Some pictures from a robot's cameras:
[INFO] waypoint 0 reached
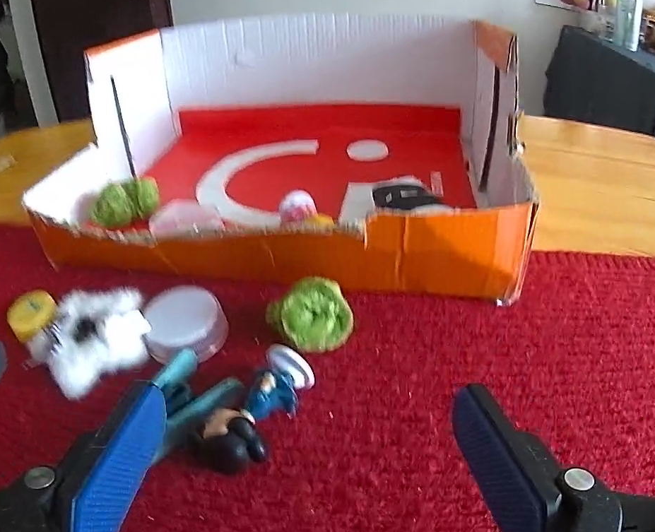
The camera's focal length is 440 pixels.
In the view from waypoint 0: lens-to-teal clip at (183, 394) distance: 15.4 cm
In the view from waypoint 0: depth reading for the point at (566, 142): 38.0 cm
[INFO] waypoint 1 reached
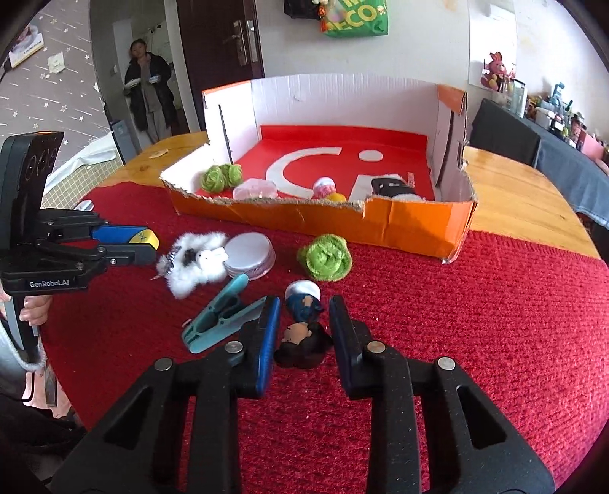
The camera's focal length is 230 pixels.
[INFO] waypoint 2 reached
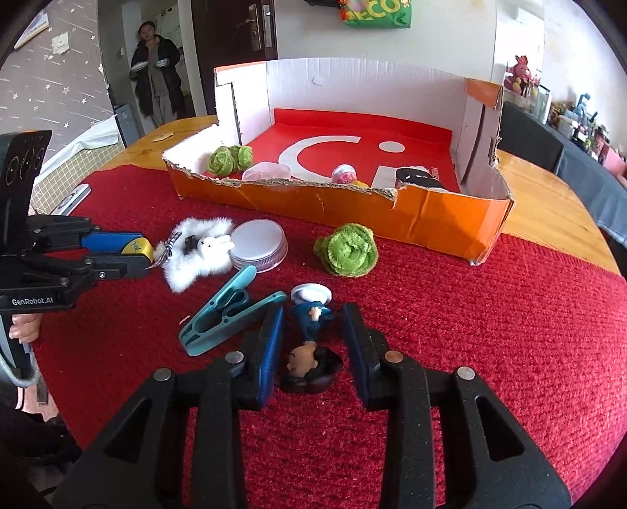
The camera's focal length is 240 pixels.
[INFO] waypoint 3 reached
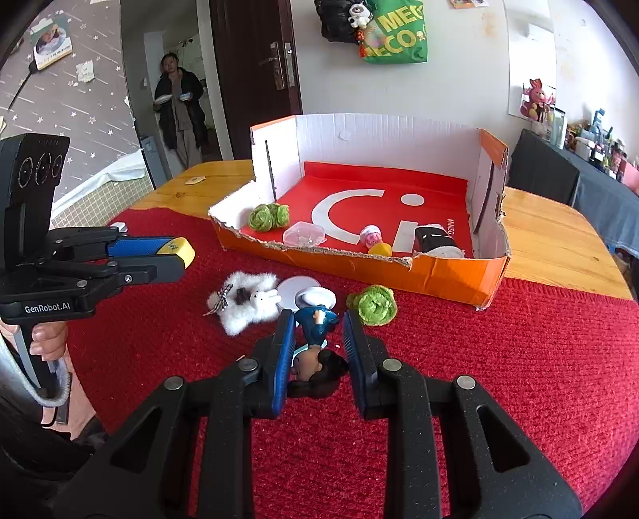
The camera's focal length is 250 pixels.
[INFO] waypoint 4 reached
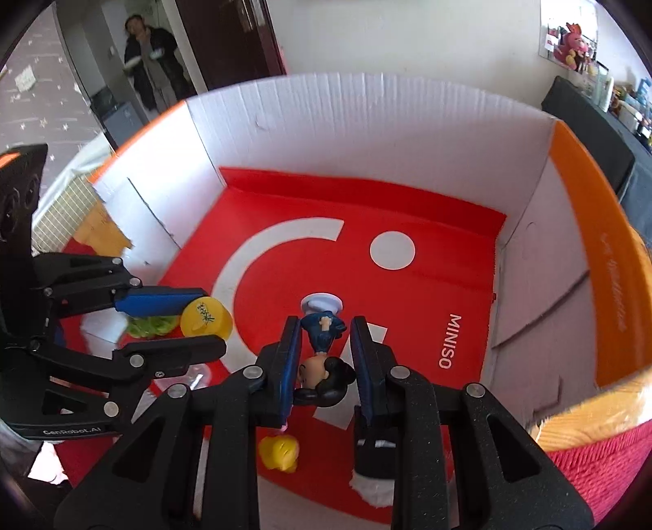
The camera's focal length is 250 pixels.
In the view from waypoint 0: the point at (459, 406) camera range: 10.6 cm
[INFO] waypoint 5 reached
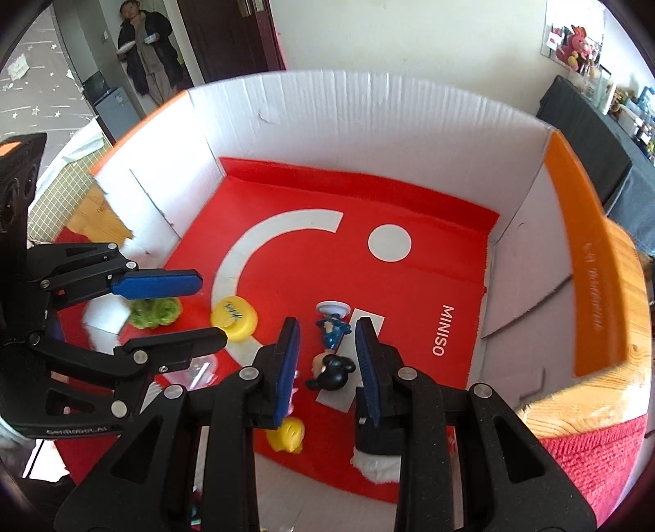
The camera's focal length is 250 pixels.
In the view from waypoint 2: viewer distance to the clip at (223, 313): 11.4 cm
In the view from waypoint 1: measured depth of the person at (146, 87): 157.0 cm
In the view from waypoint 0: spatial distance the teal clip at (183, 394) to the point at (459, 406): 10.2 cm
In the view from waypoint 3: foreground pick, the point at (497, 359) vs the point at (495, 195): the point at (497, 359)
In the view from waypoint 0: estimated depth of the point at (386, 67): 33.2 cm
